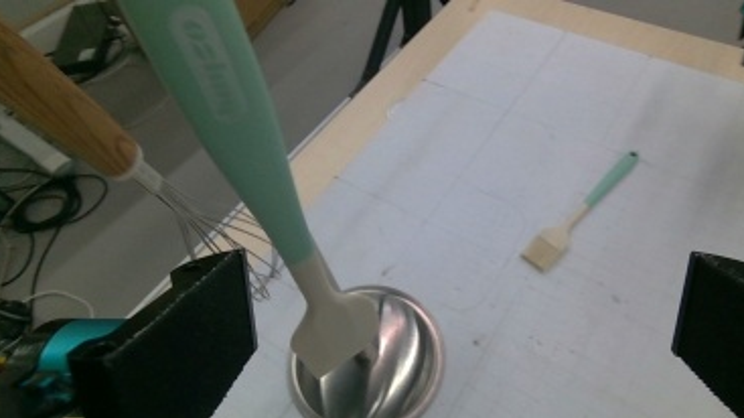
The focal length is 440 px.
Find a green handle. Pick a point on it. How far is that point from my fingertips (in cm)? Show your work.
Where the fingertips would meet: pixel (457, 272), depth ≈ 11.4 cm
Green handle: pixel (191, 33), depth ≈ 13.1 cm
Ahead = object depth − fingertip depth = 13.1 − 11.4 = 1.7 cm
Right of the fingertips ≈ -7.8 cm
Down from the fingertips ≈ -7.0 cm
Total distance = √(ahead² + right² + down²) = √(1.7² + (-7.8)² + (-7.0)²) = 10.6 cm
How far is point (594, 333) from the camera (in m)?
0.41
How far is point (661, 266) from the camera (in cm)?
44.6
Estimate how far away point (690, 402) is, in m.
0.38
